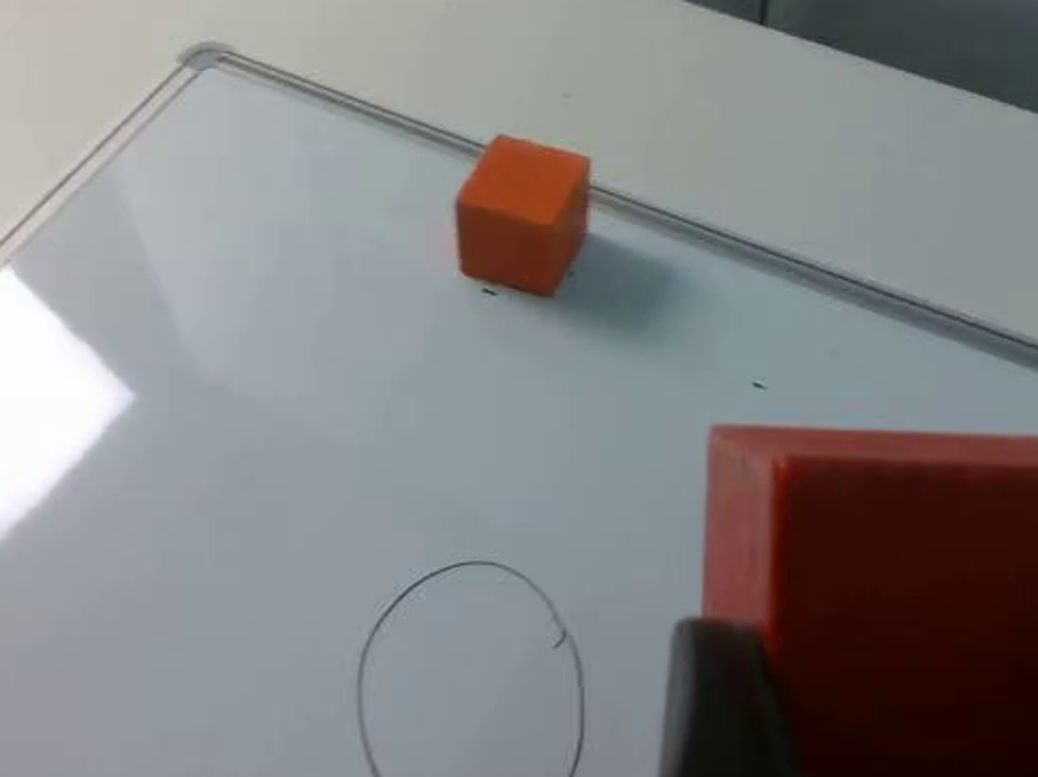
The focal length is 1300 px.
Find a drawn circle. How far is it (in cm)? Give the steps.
Pixel: (469, 668)
Edge pixels: (358, 701), (583, 701)
Span in pixels = 583 − 358 = 225 px
True span ≈ 8.8 cm
Depth = focal length × true span ÷ span in pixels = 1300 × 8.8 ÷ 225 = 50.8 cm
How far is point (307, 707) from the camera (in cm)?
51.1
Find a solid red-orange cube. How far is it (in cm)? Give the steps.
Pixel: (525, 193)
Edge pixels: (504, 283), (539, 146)
Span in pixels = √((539 − 504)² + (283 − 146)²) = 141 px
True span ≈ 6.6 cm
Depth = focal length × true span ÷ span in pixels = 1300 × 6.6 ÷ 141 = 60.9 cm
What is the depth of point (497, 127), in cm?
70.4
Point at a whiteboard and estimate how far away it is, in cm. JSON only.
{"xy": [260, 525], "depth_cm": 55.8}
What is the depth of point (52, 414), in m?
0.598
